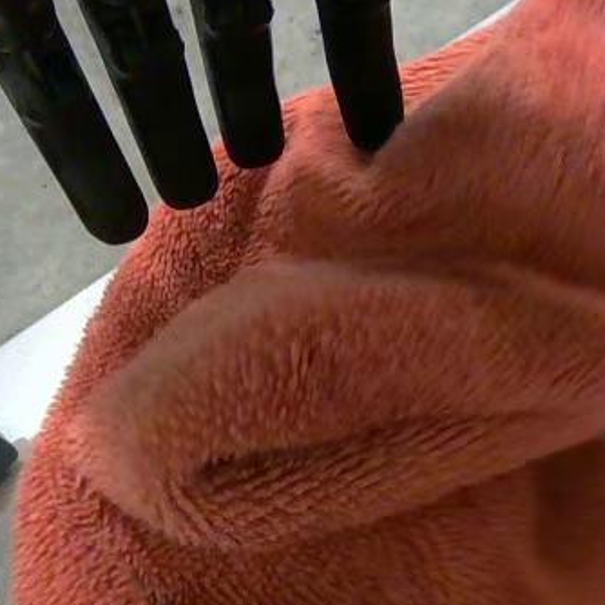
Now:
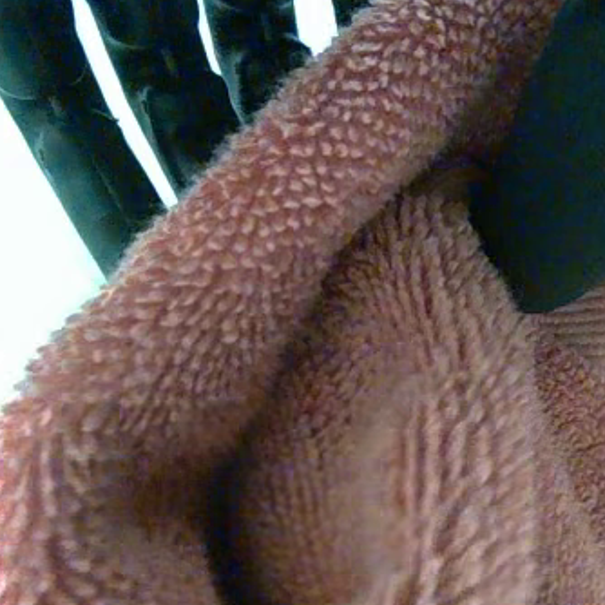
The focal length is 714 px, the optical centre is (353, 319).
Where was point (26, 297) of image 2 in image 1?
out of view
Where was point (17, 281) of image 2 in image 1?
out of view
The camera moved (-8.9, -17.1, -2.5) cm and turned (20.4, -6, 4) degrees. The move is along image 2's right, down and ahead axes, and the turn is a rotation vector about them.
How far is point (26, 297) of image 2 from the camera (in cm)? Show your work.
Match in image 1: out of view, so can't triangulate
Depth ≈ 60.7 cm
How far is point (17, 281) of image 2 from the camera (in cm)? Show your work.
Match in image 1: out of view, so can't triangulate
Depth ≈ 60.6 cm
